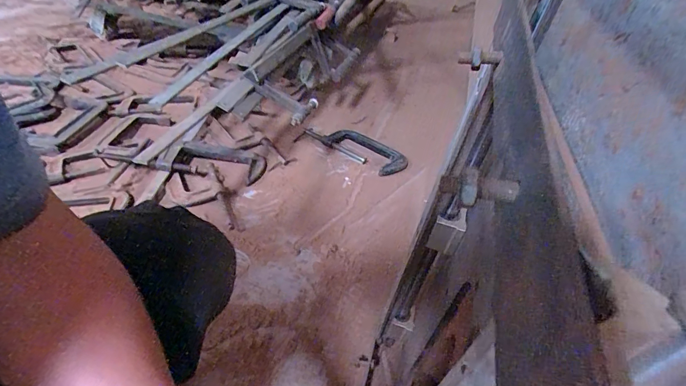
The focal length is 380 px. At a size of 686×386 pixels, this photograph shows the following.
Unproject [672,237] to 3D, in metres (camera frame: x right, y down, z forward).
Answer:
(0.522, 0.070, 0.596)

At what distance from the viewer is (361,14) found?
1.340 m

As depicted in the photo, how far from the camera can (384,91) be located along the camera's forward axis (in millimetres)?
1253

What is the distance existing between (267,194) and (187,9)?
1.927 feet

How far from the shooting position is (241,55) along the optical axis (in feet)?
3.129

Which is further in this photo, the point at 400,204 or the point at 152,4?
the point at 152,4

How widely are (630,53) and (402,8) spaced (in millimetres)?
1393

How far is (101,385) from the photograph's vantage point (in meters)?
0.236

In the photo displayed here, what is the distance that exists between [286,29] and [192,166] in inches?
16.70

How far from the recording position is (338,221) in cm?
84.0

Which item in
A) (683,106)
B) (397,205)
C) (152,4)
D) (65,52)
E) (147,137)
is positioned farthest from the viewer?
(65,52)

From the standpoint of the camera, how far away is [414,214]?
2.809 ft

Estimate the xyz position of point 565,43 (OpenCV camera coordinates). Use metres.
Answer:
(0.690, -0.464, 1.167)

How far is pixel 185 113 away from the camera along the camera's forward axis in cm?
108.4

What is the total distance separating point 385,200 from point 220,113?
521 millimetres

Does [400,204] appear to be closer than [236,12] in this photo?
Yes

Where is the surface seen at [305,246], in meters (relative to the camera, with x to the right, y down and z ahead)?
(-0.078, 0.112, 0.782)

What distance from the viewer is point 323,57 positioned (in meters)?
1.105

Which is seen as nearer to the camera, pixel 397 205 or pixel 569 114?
pixel 397 205

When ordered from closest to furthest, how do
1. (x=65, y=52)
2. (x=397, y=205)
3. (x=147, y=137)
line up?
(x=397, y=205), (x=147, y=137), (x=65, y=52)

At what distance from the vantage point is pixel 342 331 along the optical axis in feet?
2.147

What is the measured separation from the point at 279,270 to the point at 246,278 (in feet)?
0.213

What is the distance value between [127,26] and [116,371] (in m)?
1.579
